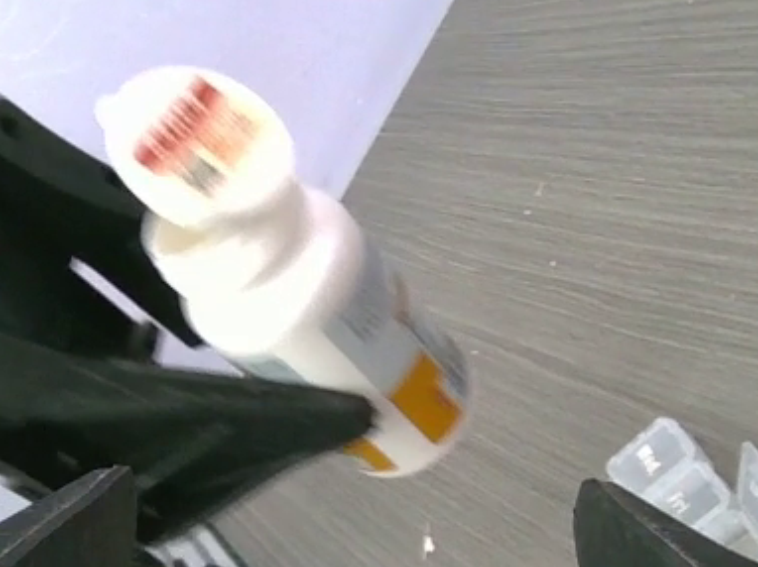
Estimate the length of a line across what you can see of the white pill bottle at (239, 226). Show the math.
Physical size ≈ 13.1 cm
Edges: (127, 83), (427, 466)
Size in the image = √((427 - 127)² + (466 - 83)²) = 487 px
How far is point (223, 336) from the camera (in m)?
0.214
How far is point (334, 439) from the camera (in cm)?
23.2
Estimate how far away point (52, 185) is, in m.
0.240
